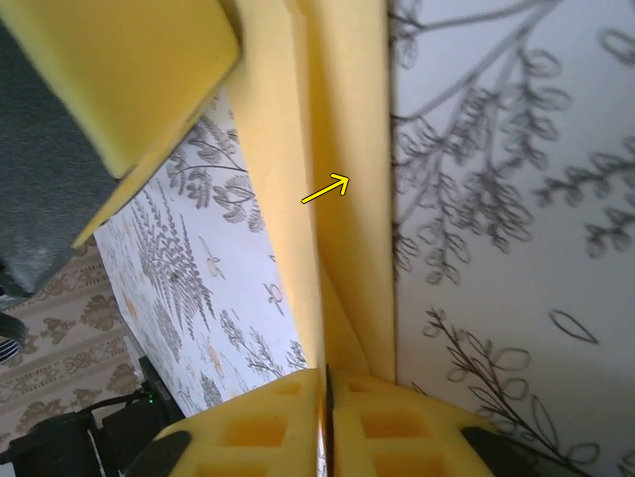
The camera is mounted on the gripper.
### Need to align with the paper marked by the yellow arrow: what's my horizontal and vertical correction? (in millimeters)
right by 4 and up by 51

